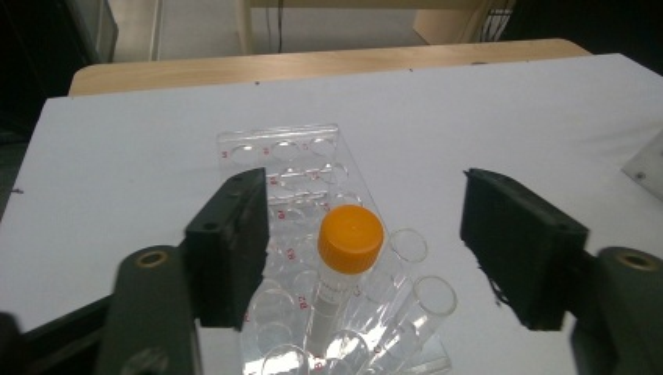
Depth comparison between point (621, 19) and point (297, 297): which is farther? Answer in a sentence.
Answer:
Of point (621, 19) and point (297, 297), the more remote from the camera is point (621, 19).
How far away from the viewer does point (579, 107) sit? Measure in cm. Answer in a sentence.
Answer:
In camera coordinates, point (579, 107) has a depth of 42.5cm.
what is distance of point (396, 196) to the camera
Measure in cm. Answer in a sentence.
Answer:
From the lens, point (396, 196) is about 28.9cm away.
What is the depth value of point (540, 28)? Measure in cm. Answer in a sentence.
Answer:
The camera is separated from point (540, 28) by 128.6cm.
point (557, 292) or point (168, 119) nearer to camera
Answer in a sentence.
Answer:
Of point (557, 292) and point (168, 119), the camera is closer to point (557, 292).
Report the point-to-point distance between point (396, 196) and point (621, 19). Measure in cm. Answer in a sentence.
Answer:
The estimated distance from point (621, 19) to point (396, 196) is 121.7cm.
